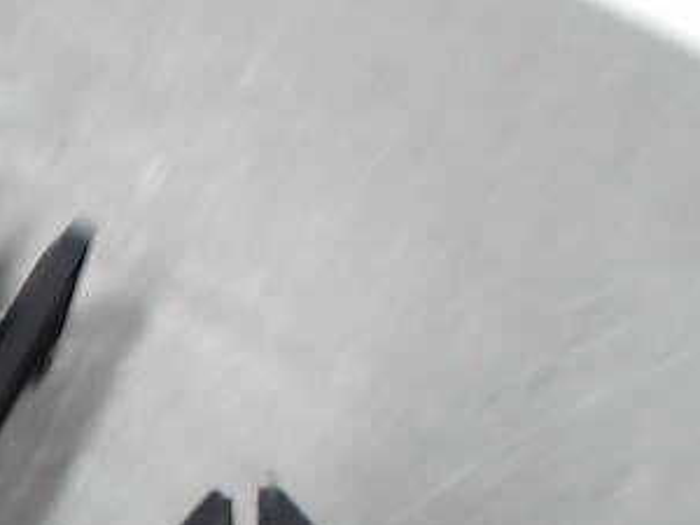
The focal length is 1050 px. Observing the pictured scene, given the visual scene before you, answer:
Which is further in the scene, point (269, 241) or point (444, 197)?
point (444, 197)

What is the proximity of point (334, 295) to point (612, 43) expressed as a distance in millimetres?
281

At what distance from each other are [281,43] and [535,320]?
0.607 feet

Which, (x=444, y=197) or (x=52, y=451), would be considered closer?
(x=52, y=451)

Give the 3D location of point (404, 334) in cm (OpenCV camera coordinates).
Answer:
(2.3, 3.0, 44.5)

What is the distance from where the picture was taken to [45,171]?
16.68 inches

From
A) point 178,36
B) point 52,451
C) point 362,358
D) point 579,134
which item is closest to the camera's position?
point 52,451

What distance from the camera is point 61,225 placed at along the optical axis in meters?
0.41

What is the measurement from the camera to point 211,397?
0.39 meters

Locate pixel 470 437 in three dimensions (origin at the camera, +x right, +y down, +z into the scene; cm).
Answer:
(4.8, 7.0, 42.7)

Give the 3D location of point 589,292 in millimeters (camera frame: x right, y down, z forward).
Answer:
(110, 14, 502)

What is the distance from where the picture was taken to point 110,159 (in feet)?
1.45

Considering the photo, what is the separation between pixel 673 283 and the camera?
20.77 inches

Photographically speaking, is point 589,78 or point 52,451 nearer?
point 52,451

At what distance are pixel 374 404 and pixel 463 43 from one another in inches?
9.59

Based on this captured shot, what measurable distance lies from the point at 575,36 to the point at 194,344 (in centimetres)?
33.0

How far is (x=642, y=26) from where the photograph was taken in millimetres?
652

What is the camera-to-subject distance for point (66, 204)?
41.8 cm

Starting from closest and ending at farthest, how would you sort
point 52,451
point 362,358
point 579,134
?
1. point 52,451
2. point 362,358
3. point 579,134

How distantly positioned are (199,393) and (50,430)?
2.31 inches

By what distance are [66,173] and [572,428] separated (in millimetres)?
236

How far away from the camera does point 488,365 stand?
453 millimetres

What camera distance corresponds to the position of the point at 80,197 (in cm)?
42.3
